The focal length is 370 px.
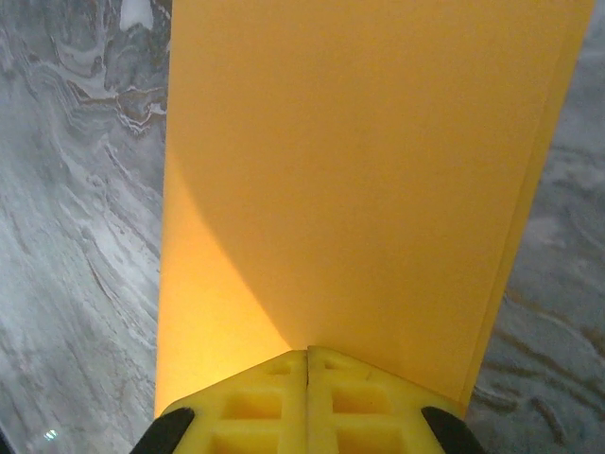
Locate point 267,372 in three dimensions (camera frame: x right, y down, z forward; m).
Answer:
(-0.008, 0.030, 0.077)

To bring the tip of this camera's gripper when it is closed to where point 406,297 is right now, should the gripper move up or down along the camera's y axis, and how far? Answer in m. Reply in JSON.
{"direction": "up", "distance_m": 0.021}

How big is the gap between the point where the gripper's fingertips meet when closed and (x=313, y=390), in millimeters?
25

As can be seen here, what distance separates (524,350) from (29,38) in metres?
0.24

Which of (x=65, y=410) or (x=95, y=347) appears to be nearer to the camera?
(x=95, y=347)

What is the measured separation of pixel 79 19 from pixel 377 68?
14.2cm

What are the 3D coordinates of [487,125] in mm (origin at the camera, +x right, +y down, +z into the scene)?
(32, -18, 65)

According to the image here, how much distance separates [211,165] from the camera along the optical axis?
0.11 meters

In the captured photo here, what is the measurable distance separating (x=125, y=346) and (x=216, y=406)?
11.3cm

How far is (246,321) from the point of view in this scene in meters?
0.11

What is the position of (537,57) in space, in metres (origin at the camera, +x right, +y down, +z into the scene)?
(0.039, -0.028, 0.060)

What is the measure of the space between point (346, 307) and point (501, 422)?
0.04 metres

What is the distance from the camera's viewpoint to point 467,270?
6.9 cm

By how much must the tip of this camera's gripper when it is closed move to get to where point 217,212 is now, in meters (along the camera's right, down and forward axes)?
(-0.027, -0.040, 0.019)

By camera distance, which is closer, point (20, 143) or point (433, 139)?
point (433, 139)

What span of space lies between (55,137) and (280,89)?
0.14 metres

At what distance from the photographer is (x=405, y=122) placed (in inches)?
2.85

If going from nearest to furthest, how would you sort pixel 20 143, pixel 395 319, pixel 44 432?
1. pixel 395 319
2. pixel 20 143
3. pixel 44 432

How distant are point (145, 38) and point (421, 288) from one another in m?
0.12

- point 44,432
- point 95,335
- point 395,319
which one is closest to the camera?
point 395,319

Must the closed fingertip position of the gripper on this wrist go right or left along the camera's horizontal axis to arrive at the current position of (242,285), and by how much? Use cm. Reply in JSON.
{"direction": "left", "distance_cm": 1.9}

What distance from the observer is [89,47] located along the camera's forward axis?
14.8 centimetres

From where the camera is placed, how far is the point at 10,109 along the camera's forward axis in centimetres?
20.8

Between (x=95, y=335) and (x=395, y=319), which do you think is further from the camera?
(x=95, y=335)

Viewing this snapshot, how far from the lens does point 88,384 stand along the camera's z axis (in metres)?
0.18

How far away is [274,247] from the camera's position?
0.10m

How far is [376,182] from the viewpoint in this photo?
0.254ft
